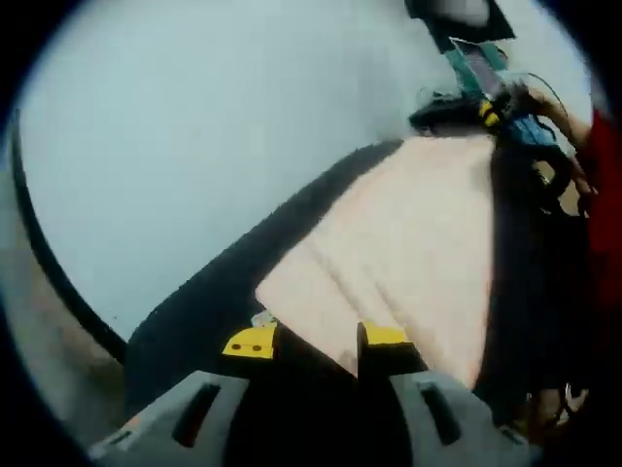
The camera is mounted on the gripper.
(1) Work out how far the pale table at [195, 145] is from the camera's viewpoint. Don't use digits.
Solution: Forty-nine centimetres
(2) In terms of depth, which comes first from the camera: the peach towel at [408, 243] or the point at [465, 173]?
Solution: The peach towel at [408, 243]
(3) The point at [166, 156] or the point at [421, 258]: which one is farther away from the camera?
Solution: The point at [166, 156]
(4) Distance from the peach towel at [408, 243] to the pale table at [195, 145]? Don't use digits.
Solution: Sixty centimetres
(5) Tell me the distance between the camera and the point at [352, 96]. Don't use digits.
Solution: Eighty-three centimetres
(6) Could you figure out which of the point at [407, 208] and the point at [313, 173] is farther away?
Solution: The point at [313, 173]
(7) What distance separates the point at [219, 126] from the camera? Don't use digits.
Solution: Fifty-two centimetres
(8) Next, the distance between the point at [465, 173] and the point at [352, 96]. Don't use digits.
Solution: Seventy-six centimetres
